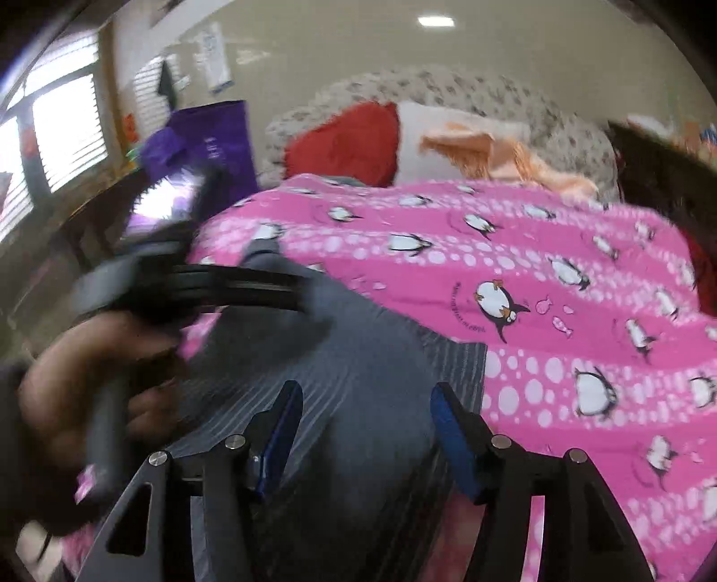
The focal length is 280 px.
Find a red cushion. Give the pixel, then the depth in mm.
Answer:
(350,139), 699 mm

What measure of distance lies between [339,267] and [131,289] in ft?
0.704

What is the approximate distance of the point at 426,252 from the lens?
279mm

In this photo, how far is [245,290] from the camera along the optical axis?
0.141 metres

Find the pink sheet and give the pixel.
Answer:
[560, 314]

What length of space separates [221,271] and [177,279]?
0.025 m

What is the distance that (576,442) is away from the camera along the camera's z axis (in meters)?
0.151

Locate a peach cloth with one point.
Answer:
(502,161)

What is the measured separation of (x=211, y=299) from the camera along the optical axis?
124 millimetres

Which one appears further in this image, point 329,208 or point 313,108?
point 313,108

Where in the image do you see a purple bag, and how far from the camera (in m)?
(211, 139), 0.508 m

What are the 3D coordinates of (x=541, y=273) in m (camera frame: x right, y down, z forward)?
(0.188, -0.046, 0.241)

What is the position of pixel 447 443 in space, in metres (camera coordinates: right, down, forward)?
(0.033, 0.048, 0.094)

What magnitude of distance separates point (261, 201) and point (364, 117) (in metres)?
0.535

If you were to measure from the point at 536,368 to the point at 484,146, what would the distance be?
0.552 m

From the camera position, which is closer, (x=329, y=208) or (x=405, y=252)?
(x=405, y=252)

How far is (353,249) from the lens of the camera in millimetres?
300

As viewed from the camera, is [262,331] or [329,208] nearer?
[262,331]

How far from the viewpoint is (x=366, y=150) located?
27.62 inches

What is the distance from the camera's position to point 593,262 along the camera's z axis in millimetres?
240

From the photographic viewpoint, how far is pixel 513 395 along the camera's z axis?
0.621 feet

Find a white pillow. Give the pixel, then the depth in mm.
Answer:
[415, 158], 643 mm
